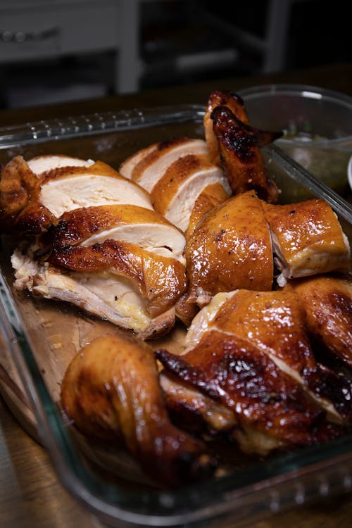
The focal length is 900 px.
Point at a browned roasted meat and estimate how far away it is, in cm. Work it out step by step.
Pixel: (250, 392)
Opposite edges: (160, 350), (326, 440)
Size in the image = sqrt((326 - 160)^2 + (440 - 350)^2) = 189 px
Actual size: about 10.8 cm
Depth = focal length * actual size / size in the image = 900 * 10.8 / 189 = 51.4 cm
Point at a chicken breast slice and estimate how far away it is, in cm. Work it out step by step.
Pixel: (91, 295)
Opposite edges: (11, 262), (172, 324)
Size in the image = sqrt((172 - 11)^2 + (324 - 262)^2) = 173 px
Actual size: about 11.8 cm
Depth = focal length * actual size / size in the image = 900 * 11.8 / 173 = 61.4 cm
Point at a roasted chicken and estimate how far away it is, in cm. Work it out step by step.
Pixel: (98, 245)
Opposite edges: (10, 162), (174, 315)
Size in the image = sqrt((174 - 10)^2 + (315 - 162)^2) = 224 px
Actual size: about 15.4 cm
Depth = focal length * actual size / size in the image = 900 * 15.4 / 224 = 61.9 cm
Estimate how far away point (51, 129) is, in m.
0.734
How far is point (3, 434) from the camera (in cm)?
56.9
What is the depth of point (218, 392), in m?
0.510
